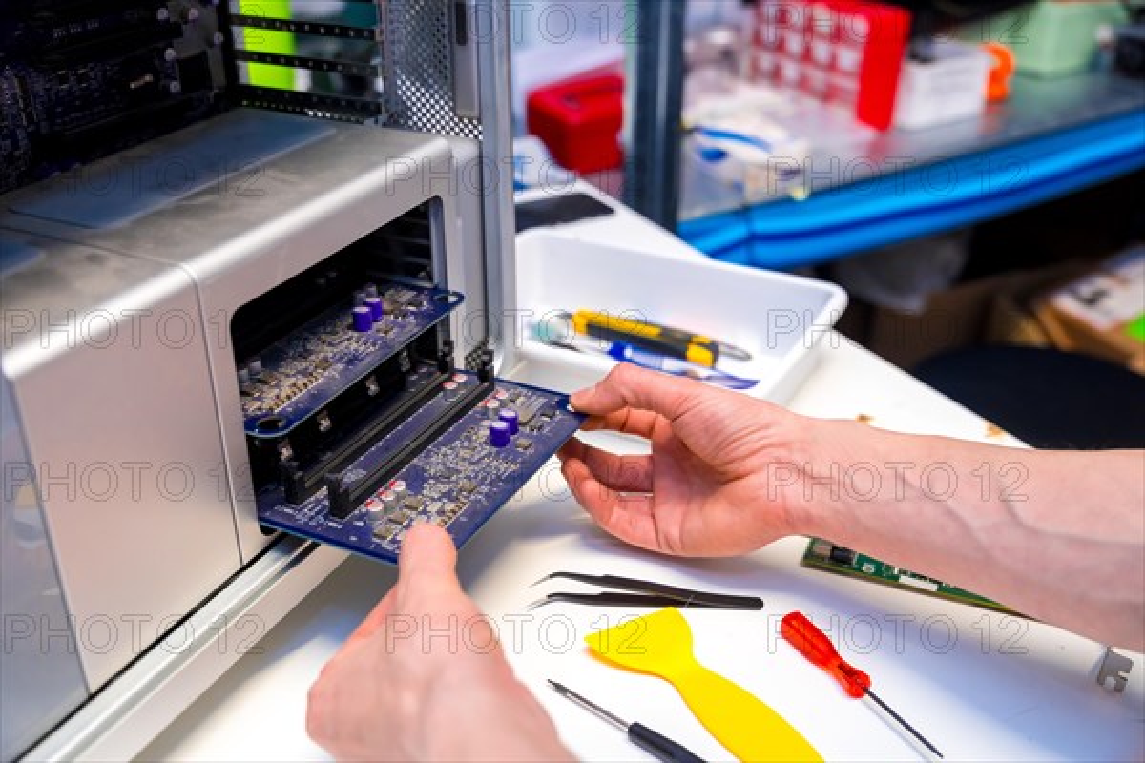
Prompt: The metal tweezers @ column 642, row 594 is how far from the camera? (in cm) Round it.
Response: 91

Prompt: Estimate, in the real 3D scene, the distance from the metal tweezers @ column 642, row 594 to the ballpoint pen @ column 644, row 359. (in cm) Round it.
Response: 22

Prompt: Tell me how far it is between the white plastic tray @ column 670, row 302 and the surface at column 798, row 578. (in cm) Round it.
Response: 28

